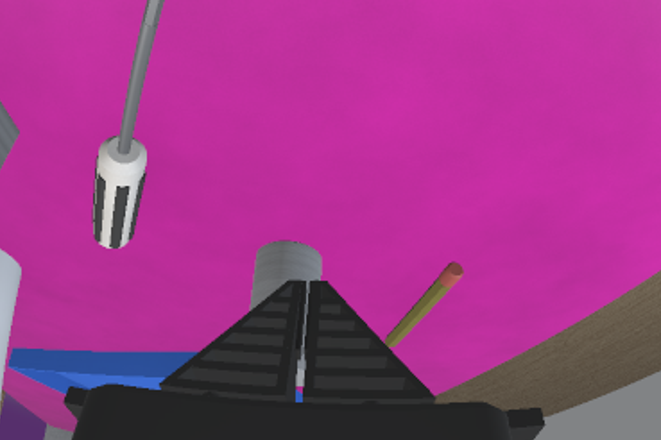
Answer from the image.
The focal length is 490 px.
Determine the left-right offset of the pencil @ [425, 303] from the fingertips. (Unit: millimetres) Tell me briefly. Estimate: 55 mm right.
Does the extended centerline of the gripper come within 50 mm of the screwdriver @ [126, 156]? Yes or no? No.
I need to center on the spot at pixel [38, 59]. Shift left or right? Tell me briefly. Should be left.
